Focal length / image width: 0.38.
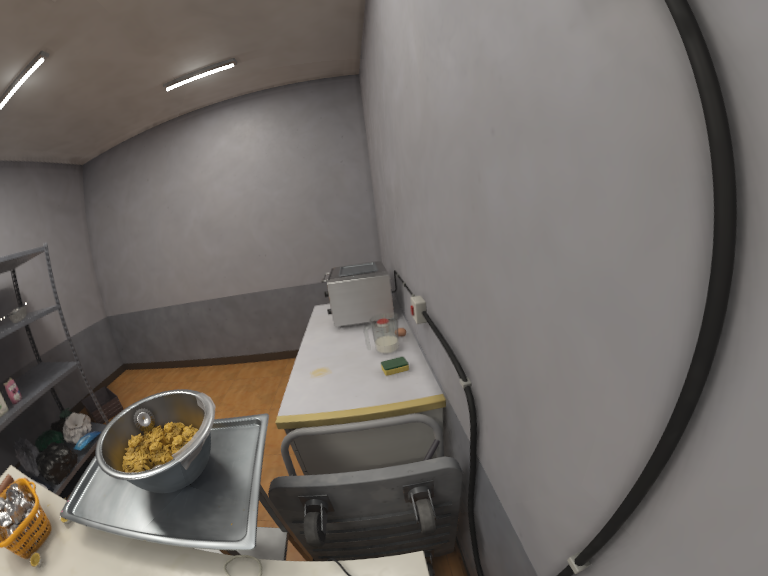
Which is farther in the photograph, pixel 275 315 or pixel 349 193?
pixel 275 315

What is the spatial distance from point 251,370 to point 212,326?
606 millimetres

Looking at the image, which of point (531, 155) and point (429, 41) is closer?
point (531, 155)

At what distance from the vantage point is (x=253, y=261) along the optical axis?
97.64 inches

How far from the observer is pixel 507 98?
29.4cm

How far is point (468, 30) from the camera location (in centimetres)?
31.7

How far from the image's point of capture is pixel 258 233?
2.423m

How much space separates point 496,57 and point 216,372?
3.137 meters

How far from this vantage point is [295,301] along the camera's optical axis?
261.8cm

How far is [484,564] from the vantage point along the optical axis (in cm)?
52.6

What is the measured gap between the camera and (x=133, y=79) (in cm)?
112.0

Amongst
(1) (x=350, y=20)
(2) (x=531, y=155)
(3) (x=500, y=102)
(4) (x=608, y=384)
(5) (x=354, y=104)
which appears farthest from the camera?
(5) (x=354, y=104)

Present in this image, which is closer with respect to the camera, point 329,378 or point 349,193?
point 329,378

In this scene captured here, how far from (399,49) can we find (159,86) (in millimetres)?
2034

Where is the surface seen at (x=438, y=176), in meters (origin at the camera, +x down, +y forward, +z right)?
(-0.260, 0.641, 0.127)

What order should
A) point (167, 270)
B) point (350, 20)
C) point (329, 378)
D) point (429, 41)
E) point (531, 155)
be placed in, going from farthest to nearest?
1. point (167, 270)
2. point (350, 20)
3. point (329, 378)
4. point (429, 41)
5. point (531, 155)

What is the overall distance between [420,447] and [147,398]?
889 mm

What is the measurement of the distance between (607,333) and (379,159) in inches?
67.32

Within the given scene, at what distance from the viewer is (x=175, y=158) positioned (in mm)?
2123

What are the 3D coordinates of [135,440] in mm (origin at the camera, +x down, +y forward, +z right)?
(366, 452, -596)

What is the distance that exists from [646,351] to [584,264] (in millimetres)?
104

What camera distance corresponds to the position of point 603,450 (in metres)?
0.203

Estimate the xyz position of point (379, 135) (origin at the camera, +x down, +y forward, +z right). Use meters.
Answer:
(-0.869, 1.512, -0.026)
